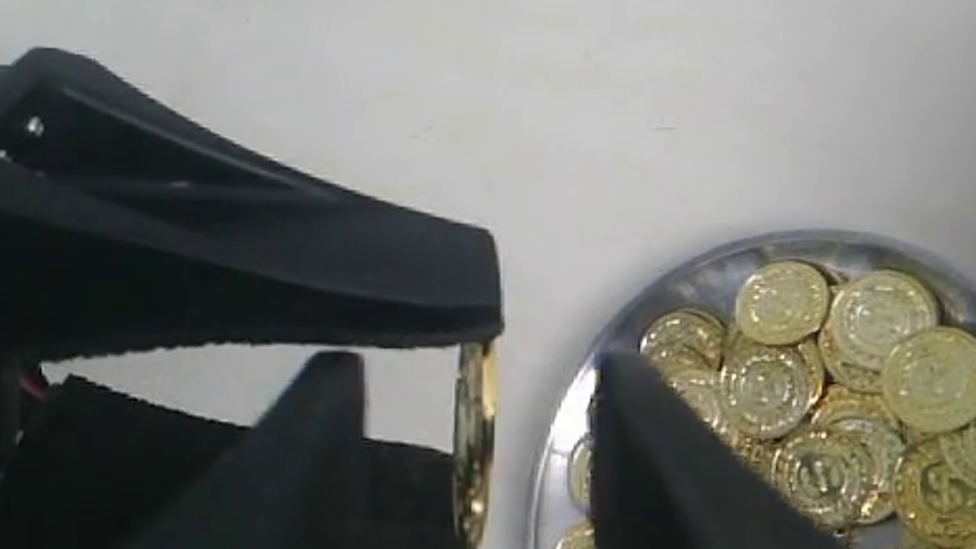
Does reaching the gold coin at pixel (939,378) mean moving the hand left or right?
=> right
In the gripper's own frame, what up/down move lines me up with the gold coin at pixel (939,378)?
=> 10.9 centimetres down
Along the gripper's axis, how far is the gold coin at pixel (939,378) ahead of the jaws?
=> approximately 17.3 centimetres
